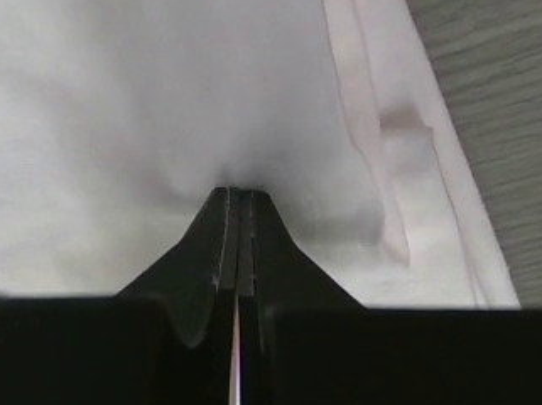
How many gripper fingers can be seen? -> Two gripper fingers can be seen.
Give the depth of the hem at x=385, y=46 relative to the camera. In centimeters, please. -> about 13.1 centimetres
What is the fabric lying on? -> A surface with a wood-grain pattern.
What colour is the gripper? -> The gripper is black.
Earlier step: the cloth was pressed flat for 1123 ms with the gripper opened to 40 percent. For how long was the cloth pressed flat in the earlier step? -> 1123 ms
